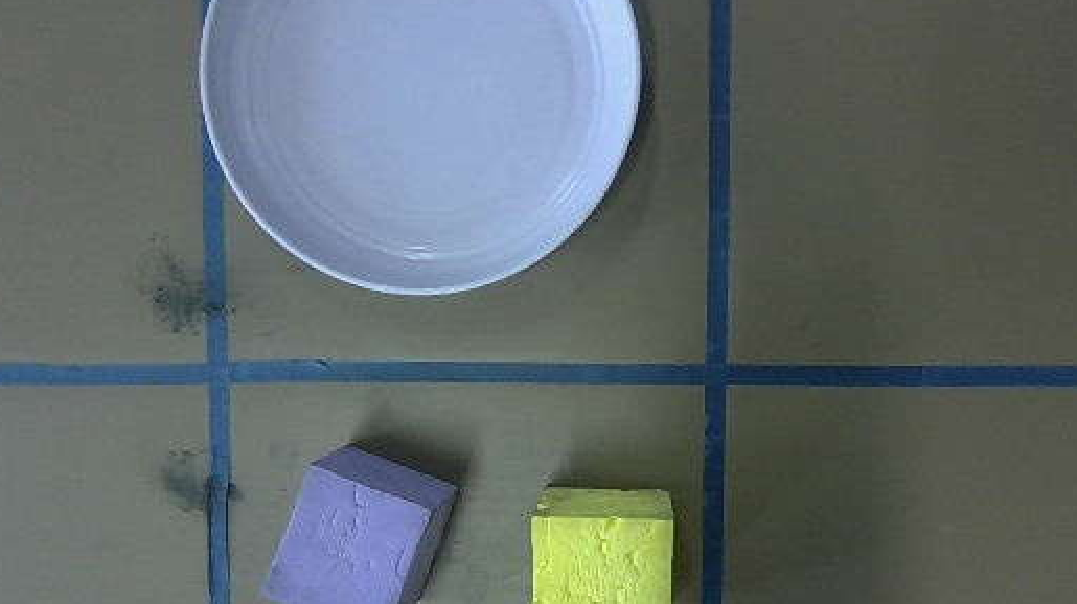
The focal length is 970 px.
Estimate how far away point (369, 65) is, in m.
0.456
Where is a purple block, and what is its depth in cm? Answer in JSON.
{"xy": [369, 517], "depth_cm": 41.1}
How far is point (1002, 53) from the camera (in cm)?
45.2
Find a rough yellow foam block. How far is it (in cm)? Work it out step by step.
Position in the image: (601, 542)
Edges: (534, 571), (670, 571)
Apparent size = 670 − 534 = 136 px
Real size ≈ 5.7 cm
Depth = focal length × real size / apparent size = 970 × 5.7 / 136 = 40.7 cm
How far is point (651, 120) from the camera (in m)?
0.458
